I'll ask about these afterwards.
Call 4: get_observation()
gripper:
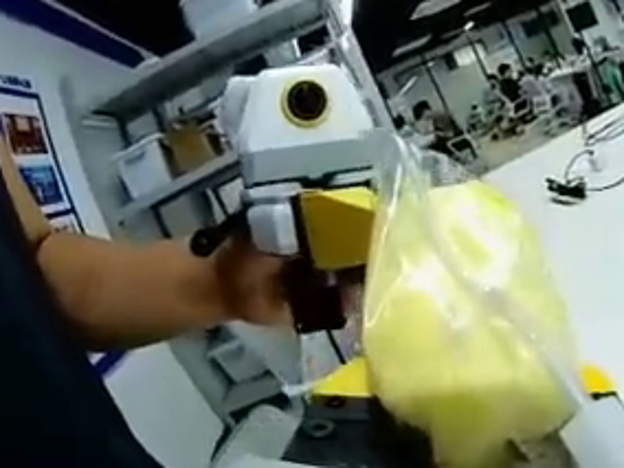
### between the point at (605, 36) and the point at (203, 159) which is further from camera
Of the point at (605, 36) and the point at (203, 159), the more distant from the viewpoint is the point at (605, 36).

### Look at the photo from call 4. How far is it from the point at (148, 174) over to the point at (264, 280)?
In the real scene, the point at (148, 174) and the point at (264, 280) are separated by 6.8 ft, point to point.

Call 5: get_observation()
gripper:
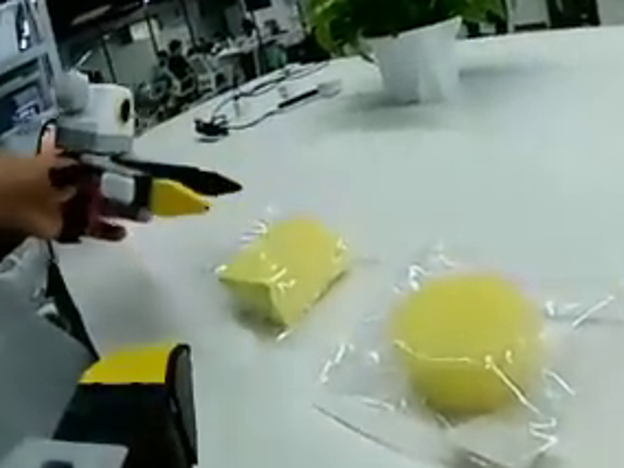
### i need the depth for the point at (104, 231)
From the viewpoint of this photo, the point at (104, 231) is 1.4 ft away.

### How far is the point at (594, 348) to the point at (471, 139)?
Going straight from the point at (594, 348) to the point at (471, 139) covers 1.2 ft.

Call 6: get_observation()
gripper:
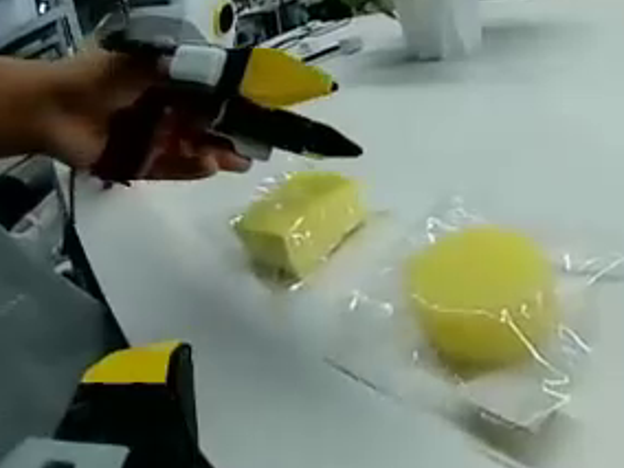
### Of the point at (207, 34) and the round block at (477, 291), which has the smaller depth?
Out of the point at (207, 34) and the round block at (477, 291), closest to the camera is the round block at (477, 291).

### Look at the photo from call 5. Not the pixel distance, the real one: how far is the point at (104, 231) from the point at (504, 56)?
Between the point at (104, 231) and the point at (504, 56), the distance is 2.8 ft.

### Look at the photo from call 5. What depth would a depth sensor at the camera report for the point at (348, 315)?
Seen from the camera, the point at (348, 315) lies at a depth of 1.1 ft.

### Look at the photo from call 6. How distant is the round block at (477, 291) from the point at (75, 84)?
Straight-line distance, the point at (75, 84) to the round block at (477, 291): 0.9 ft.

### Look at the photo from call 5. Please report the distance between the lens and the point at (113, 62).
Measured from the camera, the point at (113, 62) is 18.8 ft away.

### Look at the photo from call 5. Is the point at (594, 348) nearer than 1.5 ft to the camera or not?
yes

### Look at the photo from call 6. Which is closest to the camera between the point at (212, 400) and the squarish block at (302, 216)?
Looking at the point at (212, 400) and the squarish block at (302, 216), the camera sits closer to the point at (212, 400).

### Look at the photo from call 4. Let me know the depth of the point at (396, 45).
The image puts the point at (396, 45) at a depth of 17.9 ft.

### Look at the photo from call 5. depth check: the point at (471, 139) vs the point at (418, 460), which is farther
As for the point at (471, 139) and the point at (418, 460), the farther away is the point at (471, 139).

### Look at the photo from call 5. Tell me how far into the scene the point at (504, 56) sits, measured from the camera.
Along the camera's viewing axis, the point at (504, 56) is 2.8 ft out.

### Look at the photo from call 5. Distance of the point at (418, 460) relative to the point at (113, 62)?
The distance from the point at (113, 62) to the point at (418, 460) is 21.8 ft.

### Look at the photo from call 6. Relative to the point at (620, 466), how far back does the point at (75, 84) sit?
How much farther the point at (75, 84) is than the point at (620, 466) from the camera: 0.4 ft.

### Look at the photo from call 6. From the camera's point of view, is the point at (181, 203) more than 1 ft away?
yes

